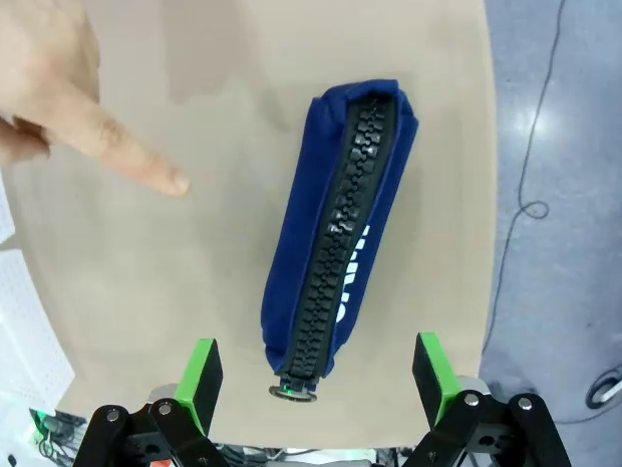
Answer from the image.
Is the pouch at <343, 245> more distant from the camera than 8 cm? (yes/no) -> yes
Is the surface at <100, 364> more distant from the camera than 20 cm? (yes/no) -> yes
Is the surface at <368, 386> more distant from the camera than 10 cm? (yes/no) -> yes
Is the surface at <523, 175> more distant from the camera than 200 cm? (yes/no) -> no
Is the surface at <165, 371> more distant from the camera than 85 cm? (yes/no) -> no
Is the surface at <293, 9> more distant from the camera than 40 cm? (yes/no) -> no
